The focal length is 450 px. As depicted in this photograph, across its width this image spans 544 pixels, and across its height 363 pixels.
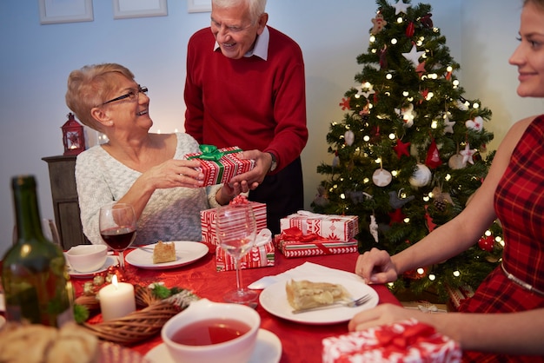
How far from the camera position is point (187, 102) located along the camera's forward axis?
8.82 feet

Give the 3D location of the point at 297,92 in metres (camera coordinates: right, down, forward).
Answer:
(0.14, -0.49, 2.44)

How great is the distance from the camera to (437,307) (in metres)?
3.10

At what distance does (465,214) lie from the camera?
141cm

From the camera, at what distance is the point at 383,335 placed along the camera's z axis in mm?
718

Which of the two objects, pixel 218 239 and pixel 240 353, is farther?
pixel 218 239

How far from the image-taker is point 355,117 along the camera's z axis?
11.5 ft

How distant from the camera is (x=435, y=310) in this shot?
2891mm

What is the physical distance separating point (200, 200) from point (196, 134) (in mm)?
724

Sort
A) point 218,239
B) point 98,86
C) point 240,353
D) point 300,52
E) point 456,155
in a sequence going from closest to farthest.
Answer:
1. point 240,353
2. point 218,239
3. point 98,86
4. point 300,52
5. point 456,155

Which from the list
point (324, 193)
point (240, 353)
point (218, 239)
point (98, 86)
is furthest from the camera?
point (324, 193)

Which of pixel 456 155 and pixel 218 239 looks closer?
pixel 218 239

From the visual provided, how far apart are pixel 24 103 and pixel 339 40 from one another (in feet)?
9.25

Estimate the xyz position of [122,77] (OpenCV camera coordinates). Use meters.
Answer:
(-0.68, -0.47, 2.04)

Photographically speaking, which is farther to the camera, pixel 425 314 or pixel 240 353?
pixel 425 314

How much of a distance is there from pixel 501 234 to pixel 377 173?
0.86 meters

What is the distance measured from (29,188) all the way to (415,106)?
9.26 feet

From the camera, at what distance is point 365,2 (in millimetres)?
3717

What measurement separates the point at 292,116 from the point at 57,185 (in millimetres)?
2134

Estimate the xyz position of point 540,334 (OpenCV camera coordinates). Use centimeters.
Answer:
(55, 31, 91)

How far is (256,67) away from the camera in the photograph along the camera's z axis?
246cm

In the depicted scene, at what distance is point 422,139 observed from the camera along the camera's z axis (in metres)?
3.00

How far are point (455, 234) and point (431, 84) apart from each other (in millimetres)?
1870
